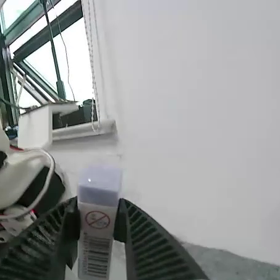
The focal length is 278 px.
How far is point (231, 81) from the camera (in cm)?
45.1
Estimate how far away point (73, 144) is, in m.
0.822
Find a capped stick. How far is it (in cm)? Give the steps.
Position in the image: (97, 231)
Endpoints: (81, 221), (114, 224)
Apparent size = √((114 - 81)² + (224 - 221)²) = 33 px
Physical size ≈ 1.5 cm
Depth = focal length · physical size / apparent size = 278 · 1.5 / 33 = 12.6 cm
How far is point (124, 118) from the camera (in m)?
0.645
